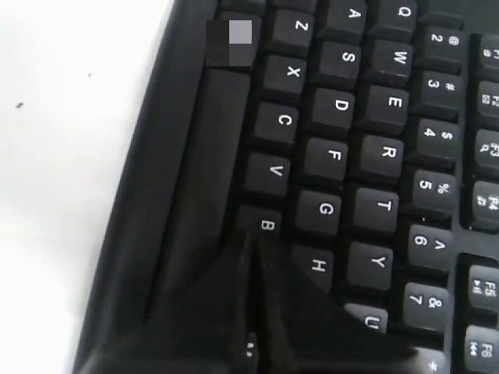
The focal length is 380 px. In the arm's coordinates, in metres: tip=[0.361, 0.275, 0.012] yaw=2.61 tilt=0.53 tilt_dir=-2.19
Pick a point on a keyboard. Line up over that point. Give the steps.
Keyboard: pixel (340, 135)
Going straight down, the gripper lands at: (253, 278)
Gap right in the image: about 0.030 m
Gap up in the image: about 0.049 m
Image right, in the arm's axes = (cos(yaw), sin(yaw)) = (cos(2.61), sin(2.61)) = (-0.862, 0.507)
Image up, in the arm's axes = (-sin(yaw), cos(yaw)) = (-0.507, -0.862)
Move = gap right * image right + gap up * image up = 0.030 * (-0.862, 0.507) + 0.049 * (-0.507, -0.862) = (-0.051, -0.027) m
New position = tip + move = (0.361, 0.275) + (-0.051, -0.027) = (0.310, 0.248) m
Distance to move = sqrt((-0.051)^2 + (-0.027)^2) = 0.058 m
Lined up to begin with (within 0.02 m)? 0.058 >= 0.02, so no
